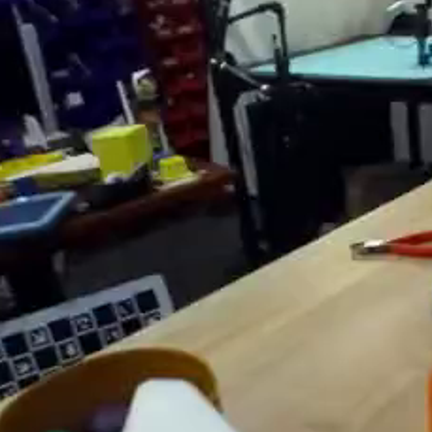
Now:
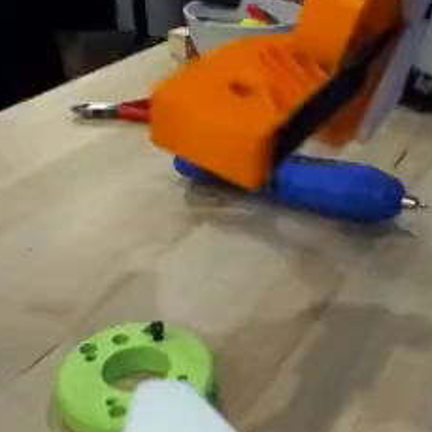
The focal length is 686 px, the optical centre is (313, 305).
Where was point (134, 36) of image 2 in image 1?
[409, 164]
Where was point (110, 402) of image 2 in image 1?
out of view
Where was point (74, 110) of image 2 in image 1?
[352, 247]
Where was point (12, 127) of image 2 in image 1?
[301, 265]
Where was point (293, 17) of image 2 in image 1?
out of view
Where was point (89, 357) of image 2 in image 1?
out of view
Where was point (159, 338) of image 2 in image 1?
out of view
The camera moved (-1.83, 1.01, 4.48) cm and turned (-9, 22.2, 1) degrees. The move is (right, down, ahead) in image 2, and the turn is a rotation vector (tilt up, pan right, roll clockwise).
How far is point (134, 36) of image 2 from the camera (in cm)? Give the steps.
In image 1: (409, 164)
Lens distortion: small
Without the rotation = (409, 164) rotated by (9, -22.2, -1) degrees = (133, 42)
Parallax in y = 42 - 36 = 6 px, too small to triangulate
Depth ≈ 240.0 cm
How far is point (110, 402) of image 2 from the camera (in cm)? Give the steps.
In image 1: out of view, so can't triangulate
Depth ≈ 36.8 cm
